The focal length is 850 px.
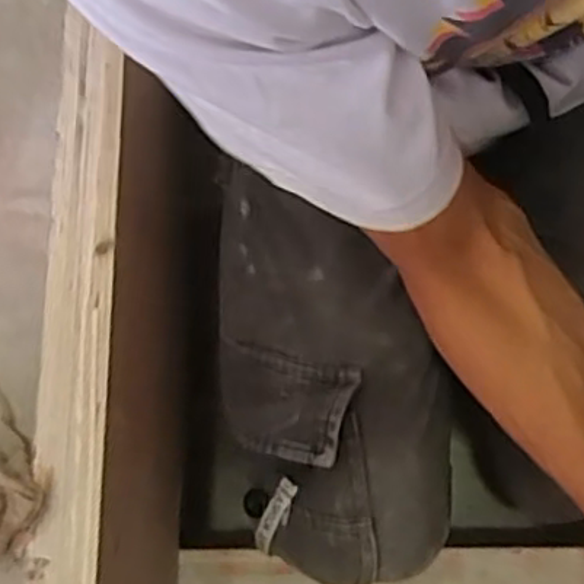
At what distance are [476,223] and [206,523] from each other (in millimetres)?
489

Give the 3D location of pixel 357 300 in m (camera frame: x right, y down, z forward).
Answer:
(0.039, 0.005, 0.488)

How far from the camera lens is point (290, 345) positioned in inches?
19.52

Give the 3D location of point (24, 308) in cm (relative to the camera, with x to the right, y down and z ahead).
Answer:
(-14.9, 0.9, 49.0)

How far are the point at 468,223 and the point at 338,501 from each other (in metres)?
0.177

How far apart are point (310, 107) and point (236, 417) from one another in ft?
0.813

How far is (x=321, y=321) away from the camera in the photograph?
490 millimetres

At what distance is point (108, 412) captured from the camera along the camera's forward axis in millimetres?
432

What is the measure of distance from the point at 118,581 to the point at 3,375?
5.06 inches

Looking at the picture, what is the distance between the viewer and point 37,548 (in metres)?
0.416

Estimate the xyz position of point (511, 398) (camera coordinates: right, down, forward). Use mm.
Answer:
(115, 55, 429)

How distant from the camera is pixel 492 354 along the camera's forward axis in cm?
42.7

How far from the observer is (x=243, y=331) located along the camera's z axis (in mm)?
517

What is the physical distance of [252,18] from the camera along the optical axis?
271 mm

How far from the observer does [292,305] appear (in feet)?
1.631

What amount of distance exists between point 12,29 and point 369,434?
0.326 m

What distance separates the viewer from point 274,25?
0.906 feet
